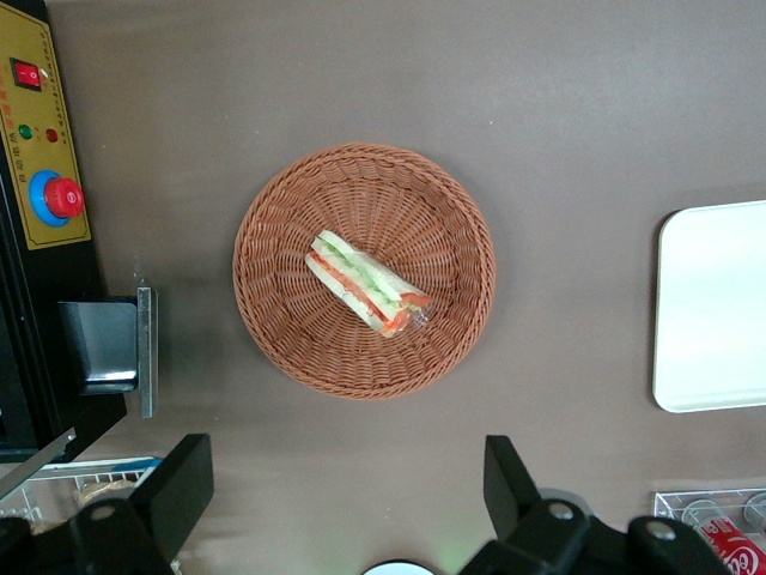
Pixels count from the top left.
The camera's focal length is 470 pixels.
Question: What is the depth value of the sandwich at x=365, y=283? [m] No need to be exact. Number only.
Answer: 0.48

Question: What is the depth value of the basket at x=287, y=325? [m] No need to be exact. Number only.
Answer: 0.57

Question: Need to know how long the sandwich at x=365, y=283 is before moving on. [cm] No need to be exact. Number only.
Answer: 16

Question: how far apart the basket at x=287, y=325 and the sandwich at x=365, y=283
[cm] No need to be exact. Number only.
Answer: 15

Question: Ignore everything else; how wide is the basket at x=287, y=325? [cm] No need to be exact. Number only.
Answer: 30

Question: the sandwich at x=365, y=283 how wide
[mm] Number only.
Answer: 56

